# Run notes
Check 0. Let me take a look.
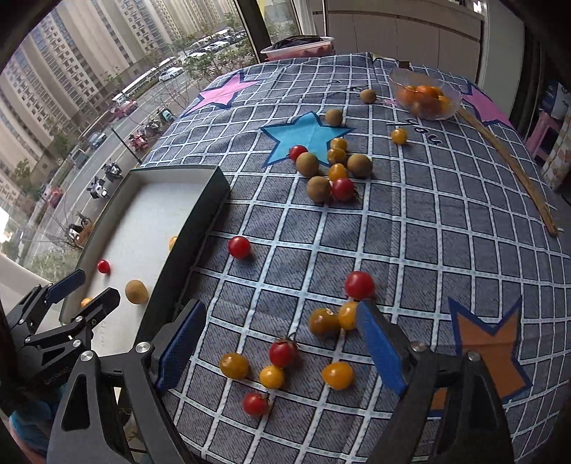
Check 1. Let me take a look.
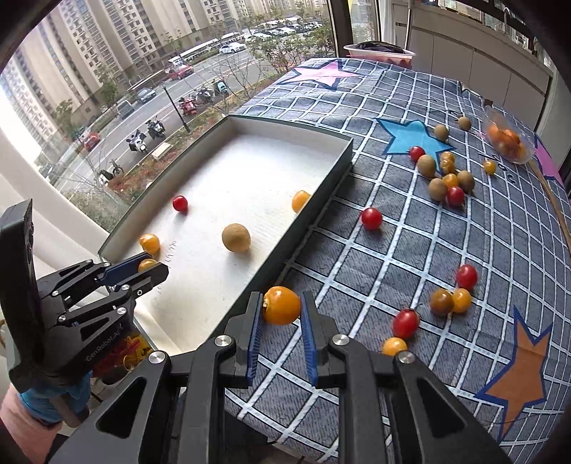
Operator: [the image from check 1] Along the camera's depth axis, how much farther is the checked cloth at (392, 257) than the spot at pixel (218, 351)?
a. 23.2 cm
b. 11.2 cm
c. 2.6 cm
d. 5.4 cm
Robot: b.
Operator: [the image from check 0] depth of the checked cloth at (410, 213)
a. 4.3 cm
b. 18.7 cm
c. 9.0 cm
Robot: b.
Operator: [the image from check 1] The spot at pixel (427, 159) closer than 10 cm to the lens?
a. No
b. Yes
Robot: a.
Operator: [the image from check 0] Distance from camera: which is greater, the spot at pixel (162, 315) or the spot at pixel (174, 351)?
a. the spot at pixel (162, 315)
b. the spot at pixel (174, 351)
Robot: a.
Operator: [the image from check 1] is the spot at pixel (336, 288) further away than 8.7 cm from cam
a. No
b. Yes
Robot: b.
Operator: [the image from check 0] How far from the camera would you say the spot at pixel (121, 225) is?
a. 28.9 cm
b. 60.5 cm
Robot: a.
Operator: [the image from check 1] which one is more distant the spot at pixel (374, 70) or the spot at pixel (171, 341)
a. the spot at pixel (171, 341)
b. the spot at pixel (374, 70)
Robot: b.
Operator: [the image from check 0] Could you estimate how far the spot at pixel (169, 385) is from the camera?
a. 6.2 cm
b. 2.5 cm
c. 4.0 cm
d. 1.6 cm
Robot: a.
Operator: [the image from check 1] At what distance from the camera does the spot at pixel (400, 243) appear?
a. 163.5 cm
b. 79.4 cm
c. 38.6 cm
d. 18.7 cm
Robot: d.
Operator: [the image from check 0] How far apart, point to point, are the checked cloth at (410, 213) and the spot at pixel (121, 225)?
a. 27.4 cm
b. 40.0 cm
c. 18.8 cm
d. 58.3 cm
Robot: b.
